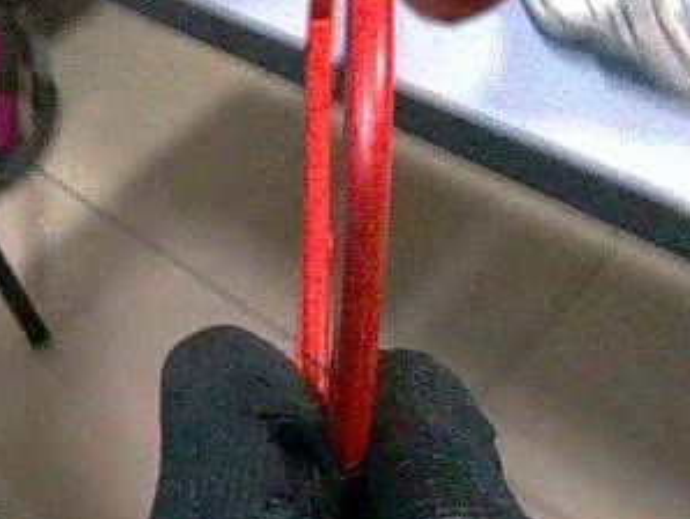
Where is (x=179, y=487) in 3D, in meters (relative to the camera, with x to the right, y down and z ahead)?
(-0.012, 0.017, 0.066)

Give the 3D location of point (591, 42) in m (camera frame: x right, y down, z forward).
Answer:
(0.051, -0.045, 0.204)

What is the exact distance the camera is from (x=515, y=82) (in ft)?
0.681

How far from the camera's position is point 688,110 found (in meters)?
0.194

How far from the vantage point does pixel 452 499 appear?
0.068 metres

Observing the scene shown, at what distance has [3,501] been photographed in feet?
3.095

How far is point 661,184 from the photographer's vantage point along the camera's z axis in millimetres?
184

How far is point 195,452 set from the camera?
6.9 cm

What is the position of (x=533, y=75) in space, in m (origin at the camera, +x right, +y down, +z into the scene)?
(0.040, -0.039, 0.207)

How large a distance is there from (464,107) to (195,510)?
0.154 metres

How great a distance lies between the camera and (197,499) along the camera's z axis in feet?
0.211

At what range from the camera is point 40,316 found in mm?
1095

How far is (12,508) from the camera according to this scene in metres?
0.936
